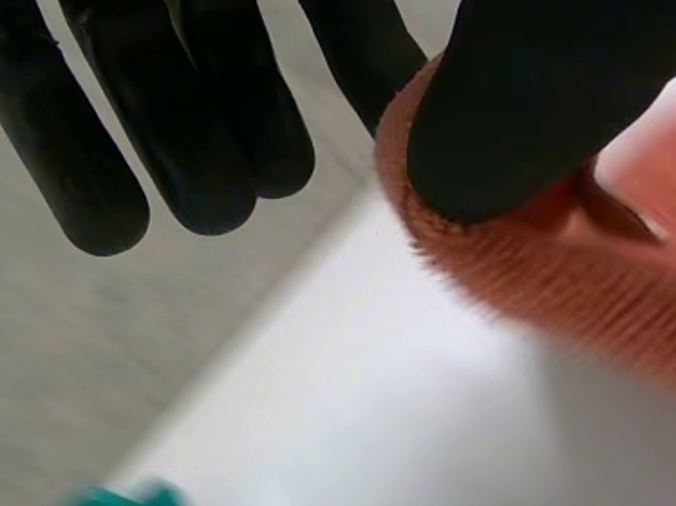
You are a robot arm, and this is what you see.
Question: How far does point (577, 382) lie from the point of view of this shot?
Answer: 26.4 centimetres

Question: Distance of point (141, 262) from the lens?
Answer: 52.1 centimetres

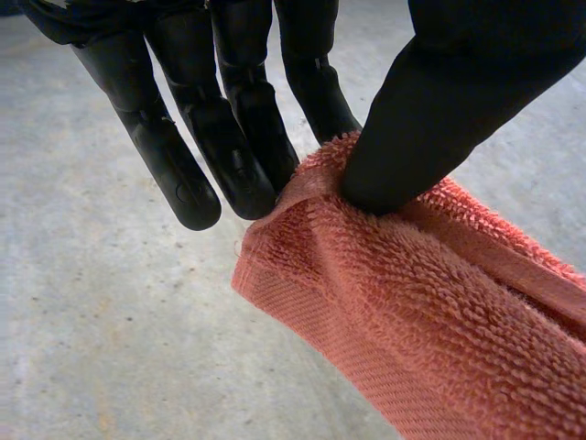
Question: How far does point (543, 170) lie from the point of view of this shot?
Answer: 94.7 centimetres

Question: Distance of point (552, 116) from the lens?
Answer: 105.1 centimetres

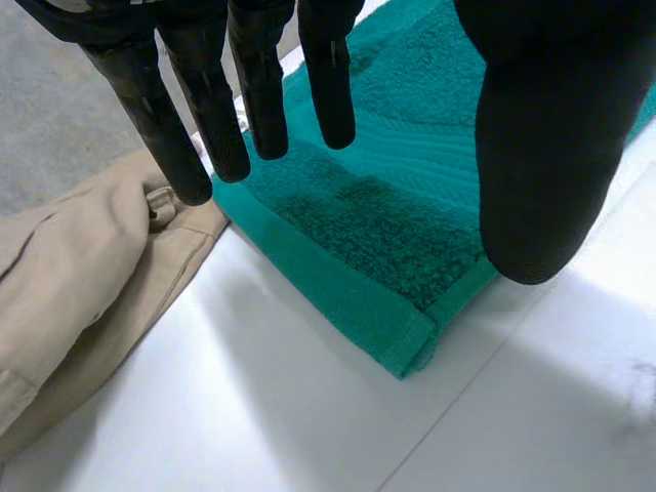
Question: How far does point (504, 375) lie from the point of view of this shot?
Answer: 12.2 centimetres

Question: Distance of point (387, 464) from the lens?
Answer: 11.9 centimetres

